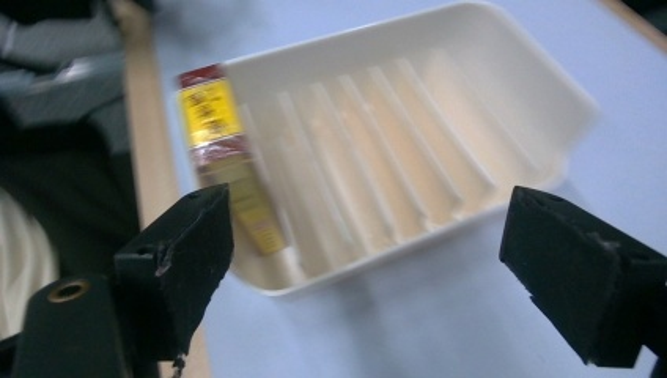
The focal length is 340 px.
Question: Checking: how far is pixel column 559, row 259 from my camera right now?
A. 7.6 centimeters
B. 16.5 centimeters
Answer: A

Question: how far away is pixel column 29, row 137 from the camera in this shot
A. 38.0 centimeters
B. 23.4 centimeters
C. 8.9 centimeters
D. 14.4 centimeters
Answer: A

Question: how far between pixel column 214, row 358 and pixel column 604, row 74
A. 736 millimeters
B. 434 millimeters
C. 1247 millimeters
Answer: B

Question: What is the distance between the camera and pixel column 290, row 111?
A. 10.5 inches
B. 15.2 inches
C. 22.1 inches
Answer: A

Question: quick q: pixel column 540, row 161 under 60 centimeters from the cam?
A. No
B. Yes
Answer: B

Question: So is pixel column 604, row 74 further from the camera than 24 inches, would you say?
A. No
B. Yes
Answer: A

